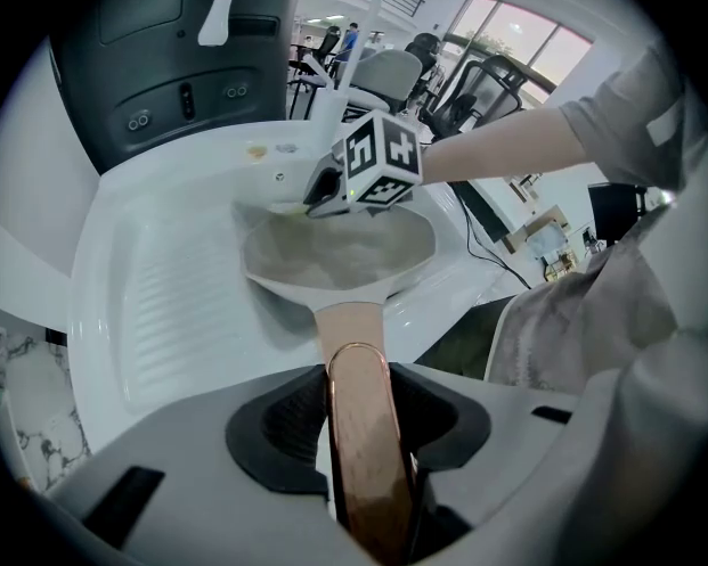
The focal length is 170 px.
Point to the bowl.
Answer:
(334,247)

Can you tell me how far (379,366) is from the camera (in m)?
0.100

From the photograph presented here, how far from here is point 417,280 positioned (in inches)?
8.89

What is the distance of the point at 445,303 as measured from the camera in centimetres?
22.1

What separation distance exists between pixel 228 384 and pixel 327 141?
0.401 metres

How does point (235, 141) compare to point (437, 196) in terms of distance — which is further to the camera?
point (437, 196)

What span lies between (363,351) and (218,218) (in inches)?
11.78

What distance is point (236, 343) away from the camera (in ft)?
0.529

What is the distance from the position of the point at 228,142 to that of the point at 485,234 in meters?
0.536

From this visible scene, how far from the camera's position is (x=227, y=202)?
0.816 feet

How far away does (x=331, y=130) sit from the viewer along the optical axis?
25.1cm

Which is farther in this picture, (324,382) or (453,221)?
(453,221)

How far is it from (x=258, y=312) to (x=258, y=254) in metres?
0.112

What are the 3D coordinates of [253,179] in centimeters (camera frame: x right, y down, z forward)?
(-17.7, -18.2, 25.2)

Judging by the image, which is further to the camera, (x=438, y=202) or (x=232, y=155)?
(x=438, y=202)

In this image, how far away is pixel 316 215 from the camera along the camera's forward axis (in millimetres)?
269

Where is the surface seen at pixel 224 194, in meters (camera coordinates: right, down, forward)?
(-0.226, -0.155, 0.239)

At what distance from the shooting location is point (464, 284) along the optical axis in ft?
0.819
